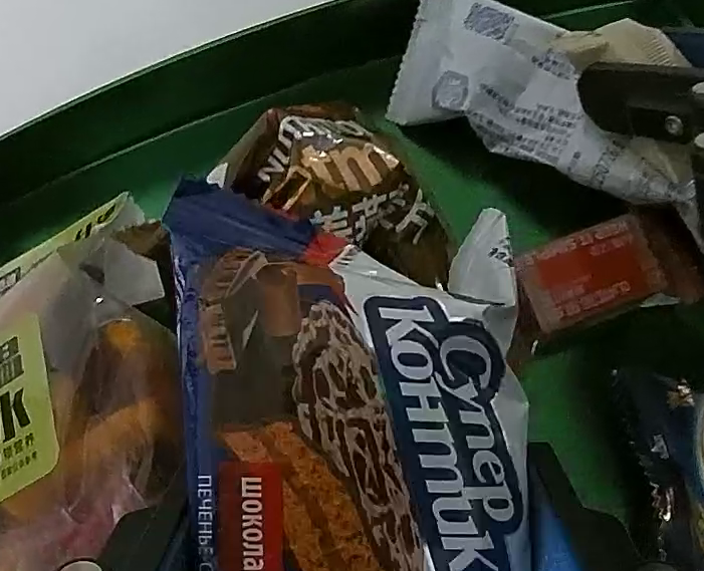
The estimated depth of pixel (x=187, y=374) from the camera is 0.10 meters.
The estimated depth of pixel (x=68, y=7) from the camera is 0.27 meters.
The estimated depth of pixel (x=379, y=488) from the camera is 0.09 meters.
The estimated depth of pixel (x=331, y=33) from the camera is 0.19 meters.
